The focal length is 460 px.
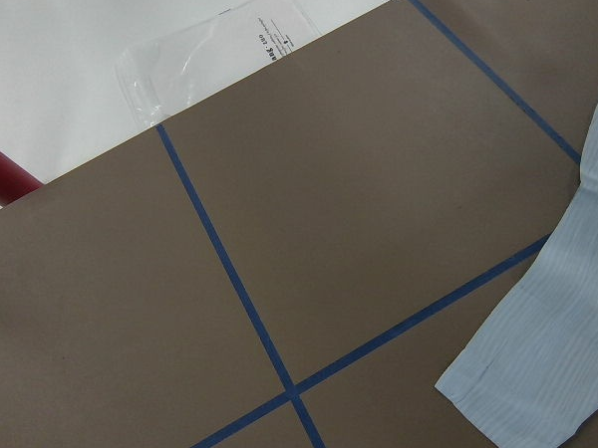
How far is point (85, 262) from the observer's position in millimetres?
564

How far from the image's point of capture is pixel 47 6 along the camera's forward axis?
955mm

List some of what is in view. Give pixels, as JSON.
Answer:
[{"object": "clear plastic bag", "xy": [222, 58]}]

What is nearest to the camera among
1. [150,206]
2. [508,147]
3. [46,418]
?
[46,418]

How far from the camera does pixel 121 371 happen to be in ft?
1.639

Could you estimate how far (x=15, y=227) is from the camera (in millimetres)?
603

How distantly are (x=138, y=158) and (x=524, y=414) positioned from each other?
533mm

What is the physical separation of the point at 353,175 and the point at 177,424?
334 mm

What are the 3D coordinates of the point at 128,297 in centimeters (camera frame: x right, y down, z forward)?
(-19.7, 8.5, 53.6)

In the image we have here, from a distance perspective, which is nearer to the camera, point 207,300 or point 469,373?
point 469,373

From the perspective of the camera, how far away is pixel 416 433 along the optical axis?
0.431 metres

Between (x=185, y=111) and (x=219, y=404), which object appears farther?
(x=185, y=111)

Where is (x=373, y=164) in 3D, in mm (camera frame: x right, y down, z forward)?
(89, -71, 559)

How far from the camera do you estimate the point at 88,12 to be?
926 mm

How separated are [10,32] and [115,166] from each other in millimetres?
562

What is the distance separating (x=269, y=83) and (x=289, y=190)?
0.174 metres

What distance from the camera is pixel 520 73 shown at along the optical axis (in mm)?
579

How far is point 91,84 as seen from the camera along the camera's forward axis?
2.746 ft
